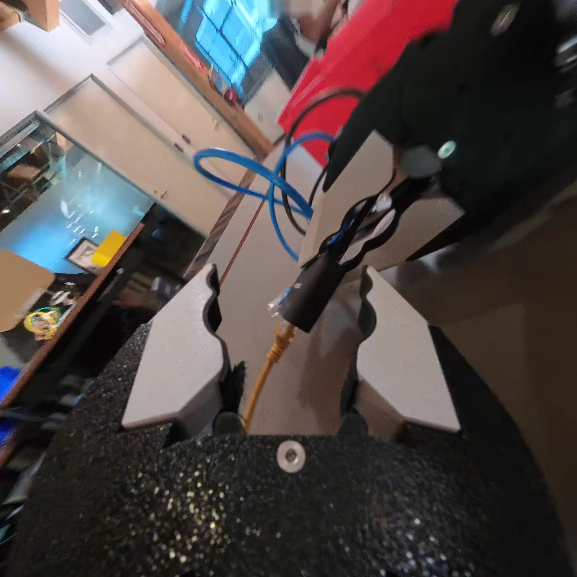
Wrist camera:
The switch located at (312, 296) and the white tabletop located at (259, 249): which one is nearer to the camera? Reply in plain English.
=> Between the switch located at (312, 296) and the white tabletop located at (259, 249), the one that comes first in depth is the switch.
how far between the spot at (248, 137) and the white tabletop located at (259, 249)
In centimeters, please. Reply in plain English.
=> The vector from the spot at (248, 137) to the white tabletop located at (259, 249) has a length of 361.8cm.
whats closer to the camera the spot at (287, 259) or the spot at (570, 37)
Reply in plain English.
=> Of the spot at (287, 259) and the spot at (570, 37), the lower depth value goes to the spot at (570, 37).
Tell me how far into the scene the spot at (410, 326) sits, measured from the camera. In centimeters, please. Reply in plain English.
=> The z-distance from the camera to the spot at (410, 326) is 8.8cm.
Depth reading at the spot at (193, 223)? In centimeters, please. Reply in plain English.
=> Measured from the camera, the spot at (193, 223) is 403.8cm away.
What distance separates the switch located at (312, 296) from the spot at (570, 37)? In centimeters, please. Reply in plain English.
=> The direct distance between the switch located at (312, 296) and the spot at (570, 37) works out to 14.9cm.
